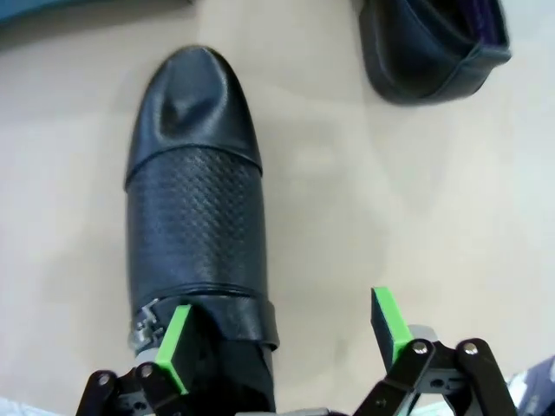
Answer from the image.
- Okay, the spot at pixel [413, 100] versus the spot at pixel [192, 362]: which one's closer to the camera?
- The spot at pixel [192, 362]
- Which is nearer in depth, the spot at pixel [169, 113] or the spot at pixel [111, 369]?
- The spot at pixel [169, 113]
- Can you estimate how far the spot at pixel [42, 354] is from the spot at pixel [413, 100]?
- Approx. 38.2 centimeters
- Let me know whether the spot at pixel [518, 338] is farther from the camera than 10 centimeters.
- Yes
